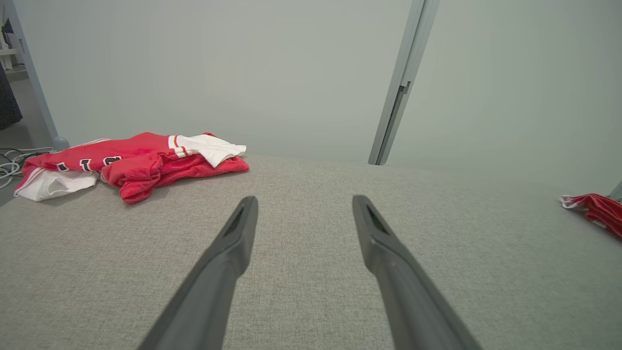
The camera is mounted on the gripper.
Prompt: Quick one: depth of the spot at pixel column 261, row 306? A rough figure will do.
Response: The depth is 19 cm.

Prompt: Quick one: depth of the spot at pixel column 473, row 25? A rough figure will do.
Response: The depth is 60 cm.

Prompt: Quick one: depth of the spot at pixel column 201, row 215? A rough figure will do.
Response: The depth is 27 cm.

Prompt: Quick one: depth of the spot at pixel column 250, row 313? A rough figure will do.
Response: The depth is 19 cm.

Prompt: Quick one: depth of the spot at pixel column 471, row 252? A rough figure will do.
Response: The depth is 27 cm.

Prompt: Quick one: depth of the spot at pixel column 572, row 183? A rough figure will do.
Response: The depth is 87 cm.

